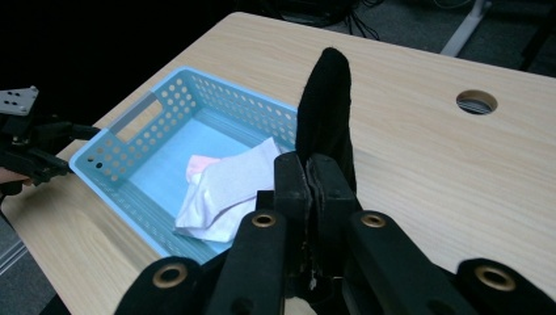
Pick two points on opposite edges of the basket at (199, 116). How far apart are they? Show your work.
Physical size ≈ 20.8 cm
Edge pixels: (128, 224), (255, 93)
Apparent size = √((255 - 128)² + (224 - 93)²) = 182 px
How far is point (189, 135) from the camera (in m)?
0.46
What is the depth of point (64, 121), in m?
0.44
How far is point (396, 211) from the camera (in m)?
0.33
